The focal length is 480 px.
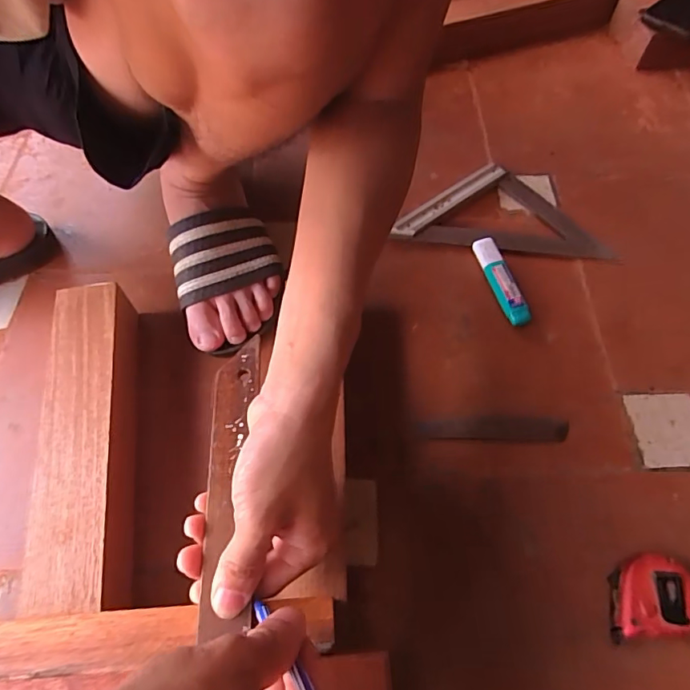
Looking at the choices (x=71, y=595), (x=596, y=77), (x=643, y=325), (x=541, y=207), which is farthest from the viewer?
(x=596, y=77)

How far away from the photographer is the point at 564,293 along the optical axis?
513 millimetres

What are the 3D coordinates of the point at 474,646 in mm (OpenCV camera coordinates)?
(96, 225, 353)

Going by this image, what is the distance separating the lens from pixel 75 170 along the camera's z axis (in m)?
0.618

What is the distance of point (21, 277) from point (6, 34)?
0.327 metres

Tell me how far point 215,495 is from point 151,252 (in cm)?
34.2

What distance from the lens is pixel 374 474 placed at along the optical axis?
16.73 inches

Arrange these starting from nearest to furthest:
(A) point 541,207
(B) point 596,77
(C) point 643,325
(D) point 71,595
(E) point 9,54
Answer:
(D) point 71,595 < (E) point 9,54 < (C) point 643,325 < (A) point 541,207 < (B) point 596,77

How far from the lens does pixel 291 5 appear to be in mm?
158

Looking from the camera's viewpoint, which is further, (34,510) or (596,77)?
(596,77)

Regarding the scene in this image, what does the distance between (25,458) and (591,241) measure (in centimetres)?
61.8

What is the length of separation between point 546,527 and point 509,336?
186 millimetres

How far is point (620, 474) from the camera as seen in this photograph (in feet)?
1.374

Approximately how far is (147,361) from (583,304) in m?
0.450

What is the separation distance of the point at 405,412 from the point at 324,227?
0.657 feet

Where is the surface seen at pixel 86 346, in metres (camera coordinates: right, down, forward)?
(-0.227, 0.002, 0.426)

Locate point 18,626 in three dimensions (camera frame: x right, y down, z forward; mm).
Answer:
(-184, 159, 270)

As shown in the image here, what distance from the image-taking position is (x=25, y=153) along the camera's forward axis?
628 millimetres

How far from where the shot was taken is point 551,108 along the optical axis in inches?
26.07

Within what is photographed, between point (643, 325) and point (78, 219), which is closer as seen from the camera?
point (643, 325)

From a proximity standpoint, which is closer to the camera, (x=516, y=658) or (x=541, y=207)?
(x=516, y=658)

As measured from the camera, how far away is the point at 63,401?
399 millimetres

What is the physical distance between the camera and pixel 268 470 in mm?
258
